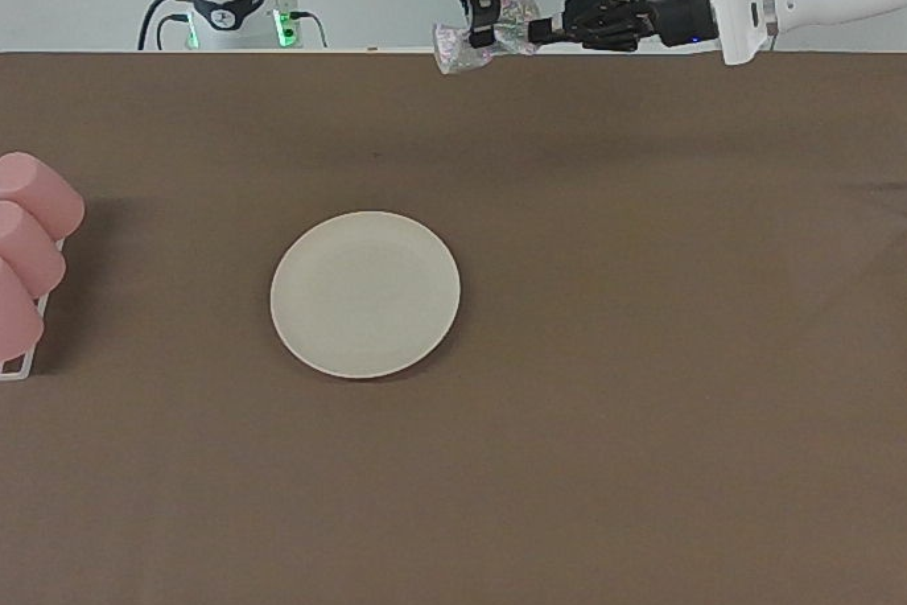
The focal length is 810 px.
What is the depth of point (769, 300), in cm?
100.3
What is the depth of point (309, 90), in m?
1.197
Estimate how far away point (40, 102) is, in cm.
117.3
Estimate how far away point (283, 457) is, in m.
0.879
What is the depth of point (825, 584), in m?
0.809
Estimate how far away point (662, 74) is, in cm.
122.7
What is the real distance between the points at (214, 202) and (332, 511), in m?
0.443
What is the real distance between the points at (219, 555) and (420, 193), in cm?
49.4
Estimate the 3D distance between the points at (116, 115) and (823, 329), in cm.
99.1
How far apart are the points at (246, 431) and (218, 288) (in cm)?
19.0
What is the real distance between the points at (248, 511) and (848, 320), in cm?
72.6
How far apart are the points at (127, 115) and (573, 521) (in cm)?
82.1
